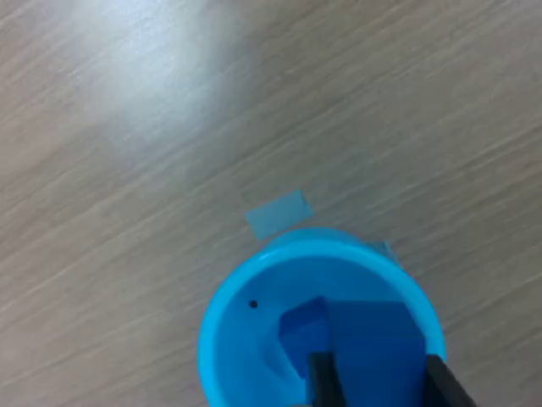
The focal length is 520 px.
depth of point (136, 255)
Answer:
That's 286 millimeters.
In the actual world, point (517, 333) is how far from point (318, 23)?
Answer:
About 193 millimeters.
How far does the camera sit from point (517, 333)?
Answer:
Close to 278 millimeters.
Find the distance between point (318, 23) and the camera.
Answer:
Somewhere near 260 millimeters.
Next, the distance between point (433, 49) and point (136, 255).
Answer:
That's roughly 188 millimeters.
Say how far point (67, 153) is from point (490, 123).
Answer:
Best guess: 220 millimeters.
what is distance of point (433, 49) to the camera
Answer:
259 millimeters.
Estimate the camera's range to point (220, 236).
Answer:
It's about 281 millimeters away.
